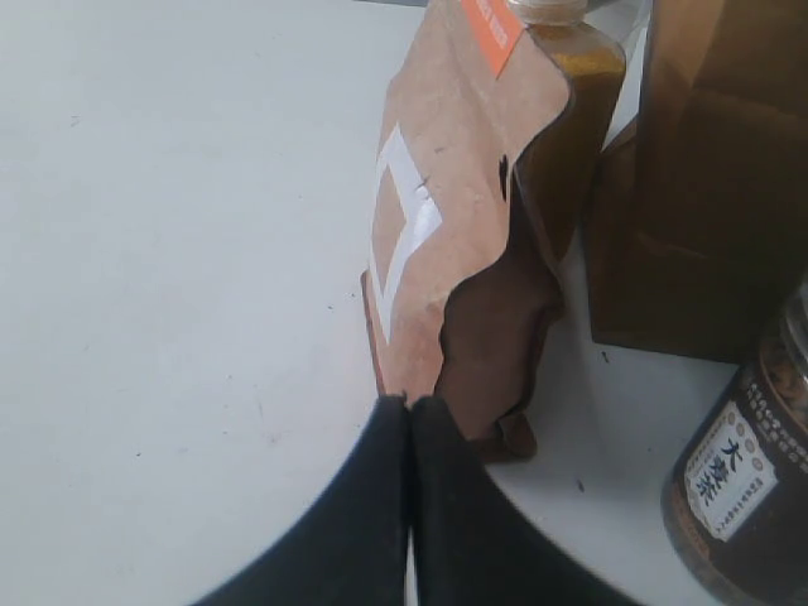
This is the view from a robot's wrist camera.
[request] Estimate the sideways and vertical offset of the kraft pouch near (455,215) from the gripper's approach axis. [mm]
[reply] You'd move 14 mm right and 23 mm up.
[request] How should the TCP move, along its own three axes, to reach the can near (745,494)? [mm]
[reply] Go 109 mm right, 65 mm down and 63 mm forward.
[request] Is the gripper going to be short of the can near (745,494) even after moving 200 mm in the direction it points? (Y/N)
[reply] N
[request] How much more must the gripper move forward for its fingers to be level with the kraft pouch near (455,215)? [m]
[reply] 0.080 m from the fingertips.
